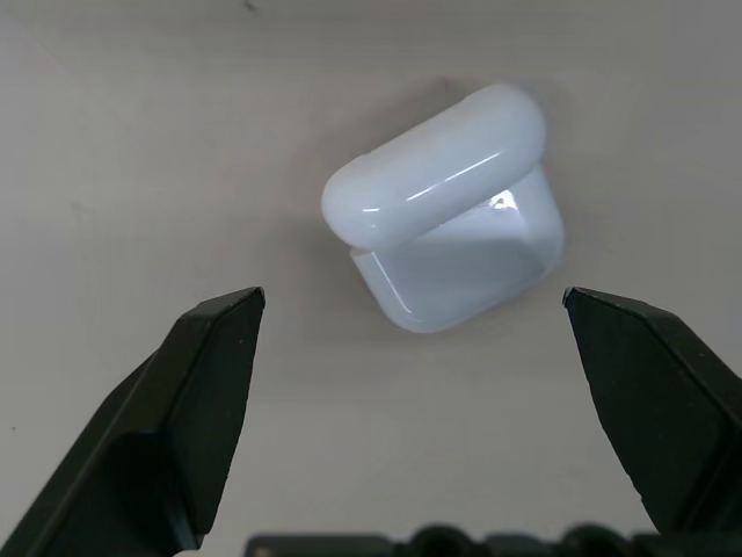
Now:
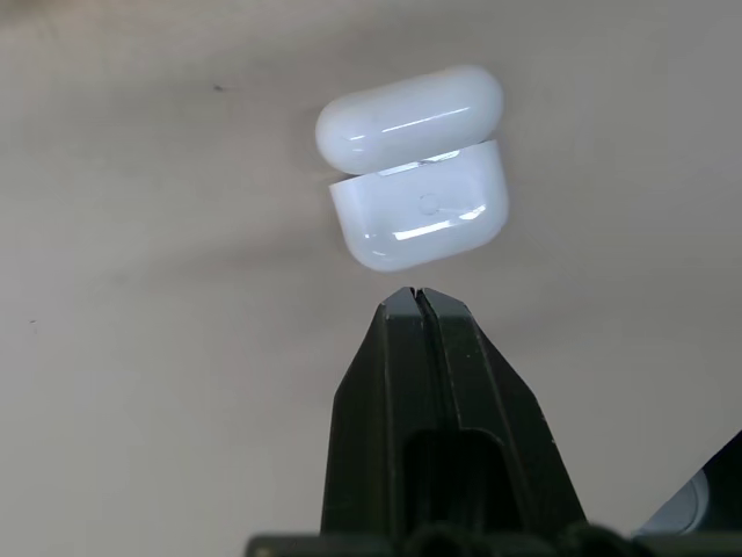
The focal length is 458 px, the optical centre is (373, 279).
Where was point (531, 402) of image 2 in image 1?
on the gripper
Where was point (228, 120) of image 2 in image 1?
[242, 58]
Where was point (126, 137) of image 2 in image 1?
[104, 47]
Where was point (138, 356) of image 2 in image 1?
[75, 321]
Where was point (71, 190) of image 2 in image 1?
[18, 99]
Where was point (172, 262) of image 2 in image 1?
[136, 220]
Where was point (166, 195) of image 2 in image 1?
[143, 135]
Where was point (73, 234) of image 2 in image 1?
[13, 157]
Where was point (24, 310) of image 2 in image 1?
out of view
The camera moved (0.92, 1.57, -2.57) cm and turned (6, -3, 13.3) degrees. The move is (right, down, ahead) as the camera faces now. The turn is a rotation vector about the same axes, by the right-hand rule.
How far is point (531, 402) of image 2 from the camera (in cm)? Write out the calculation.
In image 1: it moves with the camera, so can't triangulate
Depth ~ 6.8 cm
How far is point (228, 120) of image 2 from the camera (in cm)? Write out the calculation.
In image 1: (242, 58)
Lens distortion: small
With the camera's turn undone = (242, 58) rotated by (-6, 3, -13.3) degrees = (233, 148)
Disparity in y = 148 - 120 = 28 px
Pixels from centre = 148 - 279 = -131 px
Depth = (focal length * move down - pixels from centre * move ahead) / disparity = (458 * 1.57 - (-131) * (-2.57)) / 28 = (719.06 - 336.67) / 28 = 382.39 / 28 = 13.7 cm
